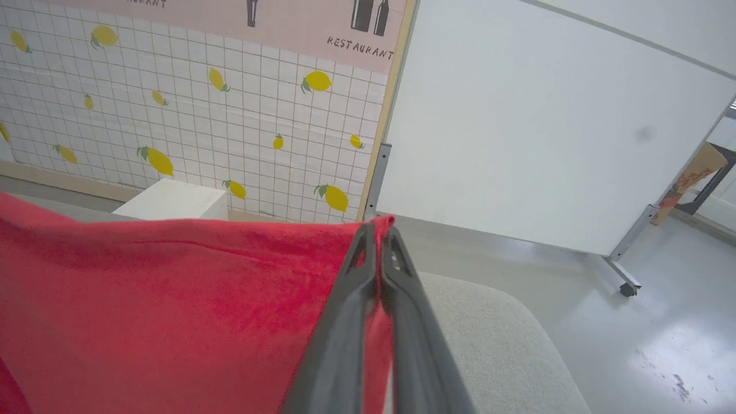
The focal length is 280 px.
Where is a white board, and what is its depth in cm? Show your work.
Location: (553, 118)
Opposite edges: (535, 241), (579, 21)
Span in the image = √((579 - 535)² + (241 - 21)²) = 224 px
Physical span ≈ 83.2 cm
Distance = focal length · physical span / span in the image = 280 · 83.2 / 224 = 104.0 cm
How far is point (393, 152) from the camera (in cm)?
107.2
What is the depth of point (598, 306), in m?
1.09
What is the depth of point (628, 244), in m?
1.20
